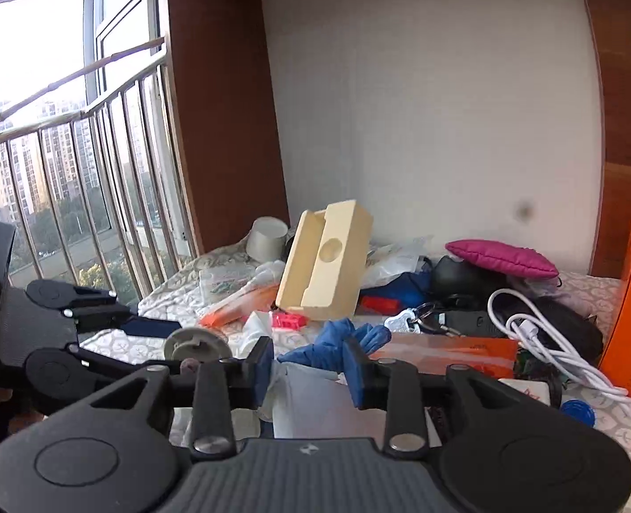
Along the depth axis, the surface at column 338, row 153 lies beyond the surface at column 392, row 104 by 7.4 cm.
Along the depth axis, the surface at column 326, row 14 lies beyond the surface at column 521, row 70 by 9.7 cm.
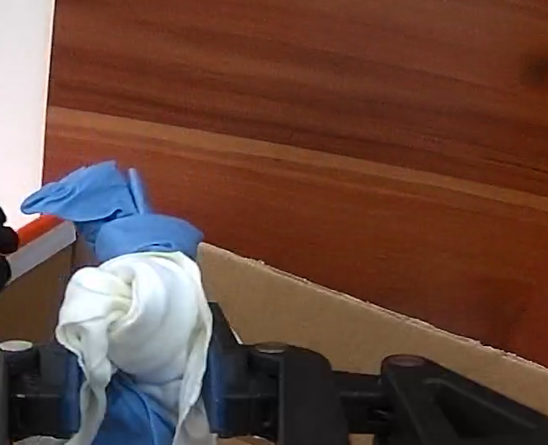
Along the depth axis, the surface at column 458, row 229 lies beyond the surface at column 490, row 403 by 27.5 cm.
